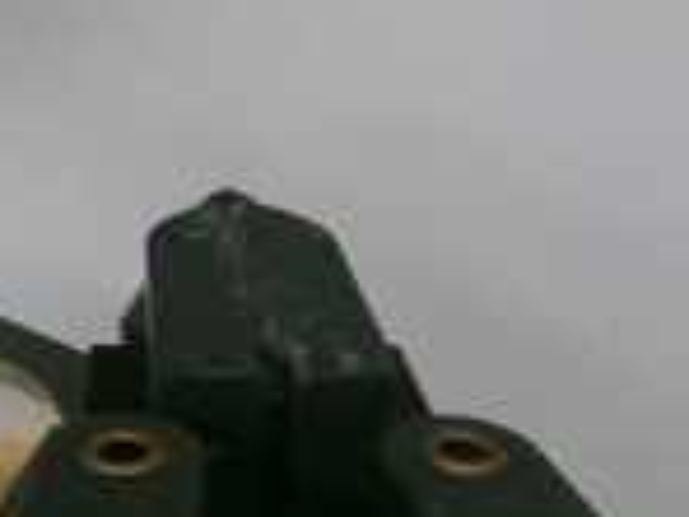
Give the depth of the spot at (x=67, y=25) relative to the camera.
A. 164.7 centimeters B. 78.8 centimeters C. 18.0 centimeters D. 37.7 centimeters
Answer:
D
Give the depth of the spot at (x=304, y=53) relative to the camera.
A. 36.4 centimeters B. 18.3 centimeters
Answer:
A
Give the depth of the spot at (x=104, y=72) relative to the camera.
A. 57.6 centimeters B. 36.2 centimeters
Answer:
B
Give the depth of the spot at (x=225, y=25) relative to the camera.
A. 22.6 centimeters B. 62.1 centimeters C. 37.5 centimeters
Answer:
C
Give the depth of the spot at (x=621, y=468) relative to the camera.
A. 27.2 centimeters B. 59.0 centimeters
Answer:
A
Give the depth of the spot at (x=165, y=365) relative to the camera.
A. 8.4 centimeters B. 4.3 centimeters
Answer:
A
